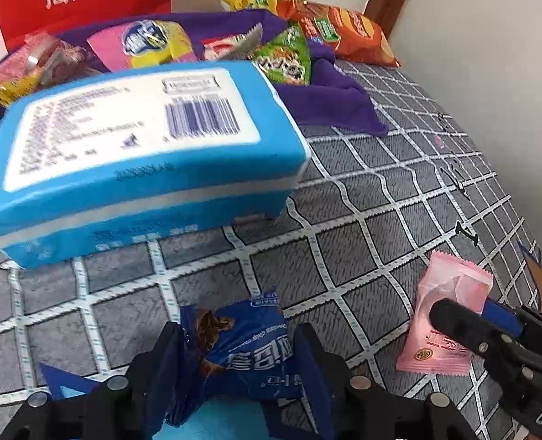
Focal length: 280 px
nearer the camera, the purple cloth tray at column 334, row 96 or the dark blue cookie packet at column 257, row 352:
dark blue cookie packet
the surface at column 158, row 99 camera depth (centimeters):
11.6
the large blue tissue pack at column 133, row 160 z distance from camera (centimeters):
9.7
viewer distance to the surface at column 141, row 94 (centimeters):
11.6
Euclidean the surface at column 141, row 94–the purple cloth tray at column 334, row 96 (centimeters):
15.2
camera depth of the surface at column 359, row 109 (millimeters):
227
